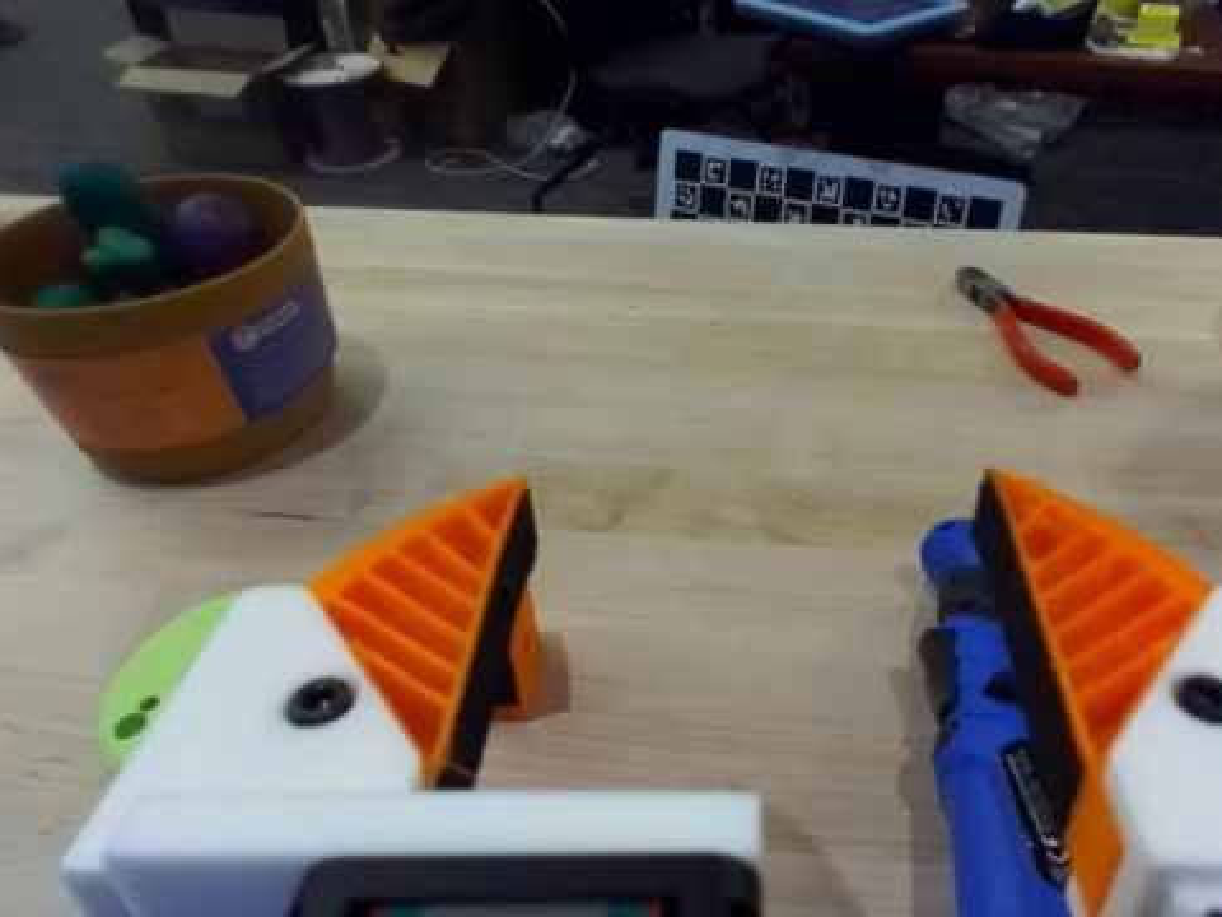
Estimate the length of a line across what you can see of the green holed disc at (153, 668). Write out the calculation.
True size ≈ 5.9 cm
Edge pixels: (100, 750), (197, 603)
Size in pixels = √((197 − 100)² + (750 − 603)²) = 176 px
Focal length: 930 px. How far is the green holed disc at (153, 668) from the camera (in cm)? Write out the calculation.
Depth = focal length × true size ÷ size in pixels = 930 × 5.9 ÷ 176 = 31.2 cm
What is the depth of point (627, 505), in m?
0.424
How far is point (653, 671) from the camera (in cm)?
35.1
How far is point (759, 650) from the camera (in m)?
0.359
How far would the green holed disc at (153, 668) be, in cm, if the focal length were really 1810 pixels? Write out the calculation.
Depth = focal length × true size ÷ size in pixels = 1810 × 5.9 ÷ 176 = 60.7 cm
